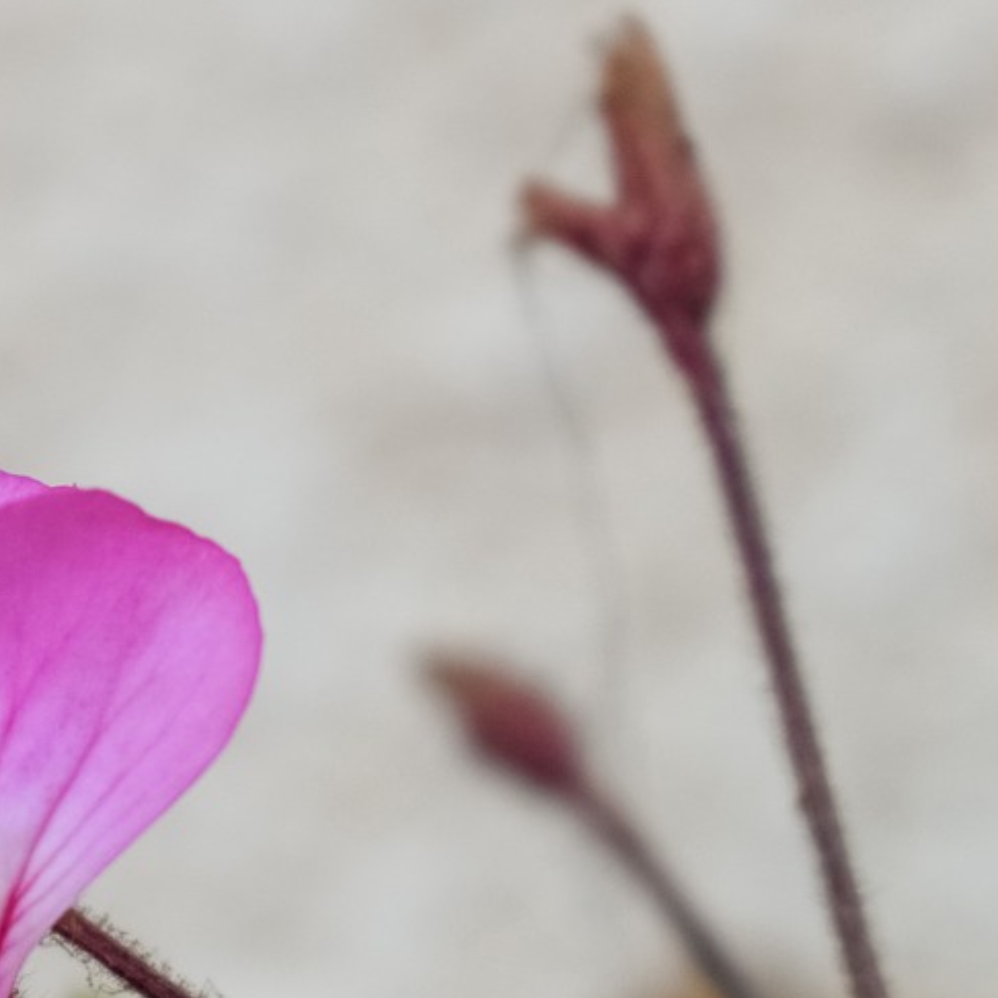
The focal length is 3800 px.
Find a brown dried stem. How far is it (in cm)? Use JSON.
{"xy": [682, 313], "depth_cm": 12.8}
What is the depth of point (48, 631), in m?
0.106
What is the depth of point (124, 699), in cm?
10.6
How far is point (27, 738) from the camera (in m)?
0.109
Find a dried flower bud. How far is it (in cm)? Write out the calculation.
Pixel: (643, 196)
Edges: (625, 21), (664, 331)
Apparent size = sqrt((664 - 625)**2 + (331 - 21)**2) = 312 px
True size ~ 1.1 cm
Depth = focal length * true size / apparent size = 3800 * 1.1 / 312 = 13.4 cm
